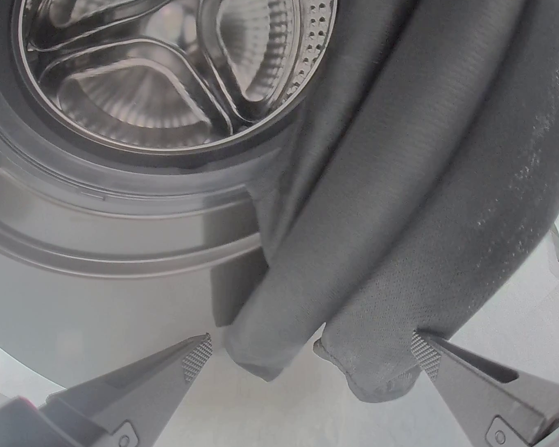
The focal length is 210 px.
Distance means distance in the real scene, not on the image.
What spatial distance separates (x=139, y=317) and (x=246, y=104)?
428 millimetres

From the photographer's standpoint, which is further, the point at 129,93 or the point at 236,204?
the point at 129,93

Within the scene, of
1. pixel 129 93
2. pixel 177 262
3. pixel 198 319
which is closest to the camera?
pixel 177 262

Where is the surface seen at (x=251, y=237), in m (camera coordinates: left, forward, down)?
(0.029, 0.221, 0.015)

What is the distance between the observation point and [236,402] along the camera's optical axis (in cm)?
27.4

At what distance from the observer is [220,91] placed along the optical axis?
37.8cm

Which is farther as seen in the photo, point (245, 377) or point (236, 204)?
point (245, 377)

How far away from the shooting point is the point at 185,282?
204 mm

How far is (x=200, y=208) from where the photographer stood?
17.4 centimetres

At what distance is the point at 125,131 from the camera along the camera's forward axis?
0.341 meters

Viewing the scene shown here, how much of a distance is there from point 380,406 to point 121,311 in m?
0.419

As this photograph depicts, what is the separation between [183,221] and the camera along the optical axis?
173 millimetres

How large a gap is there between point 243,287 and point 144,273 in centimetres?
11.9

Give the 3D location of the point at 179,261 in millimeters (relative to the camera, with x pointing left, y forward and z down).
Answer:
(94, 189, 35)

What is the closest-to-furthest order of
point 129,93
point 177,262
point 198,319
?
point 177,262 < point 198,319 < point 129,93

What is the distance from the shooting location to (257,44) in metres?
0.362

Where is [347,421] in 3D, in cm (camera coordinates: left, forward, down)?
(-10.2, 25.4, 32.8)

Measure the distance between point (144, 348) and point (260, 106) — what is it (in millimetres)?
486

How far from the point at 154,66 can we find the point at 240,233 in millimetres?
339

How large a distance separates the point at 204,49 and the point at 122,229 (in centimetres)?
35.3

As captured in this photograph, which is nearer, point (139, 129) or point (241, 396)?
point (241, 396)

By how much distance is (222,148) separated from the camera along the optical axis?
21.1cm

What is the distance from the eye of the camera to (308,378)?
0.316m
